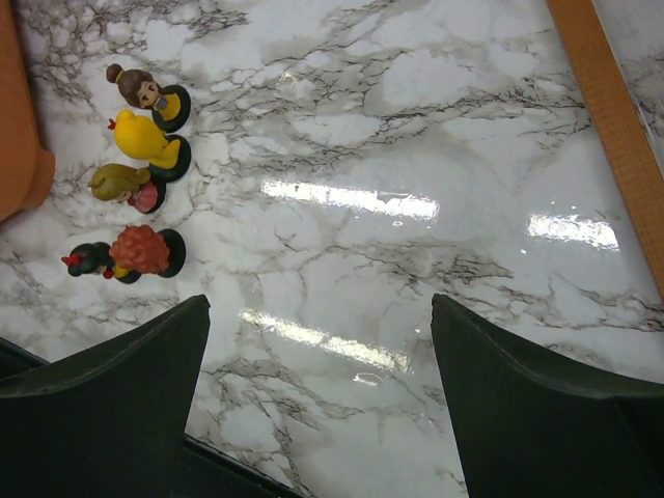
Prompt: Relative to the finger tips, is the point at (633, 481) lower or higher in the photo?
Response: The point at (633, 481) is lower in the photo.

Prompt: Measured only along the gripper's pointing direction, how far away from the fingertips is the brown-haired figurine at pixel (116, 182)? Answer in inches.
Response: That'd be 7.5 inches.

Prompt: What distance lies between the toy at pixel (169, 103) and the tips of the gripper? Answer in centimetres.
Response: The fingertips are 30.8 centimetres from the toy at pixel (169, 103).

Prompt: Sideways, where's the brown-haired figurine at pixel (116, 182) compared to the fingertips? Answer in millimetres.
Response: That's 180 millimetres to the left.

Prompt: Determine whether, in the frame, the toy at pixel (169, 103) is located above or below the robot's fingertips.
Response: In the frame, the toy at pixel (169, 103) is above the robot's fingertips.

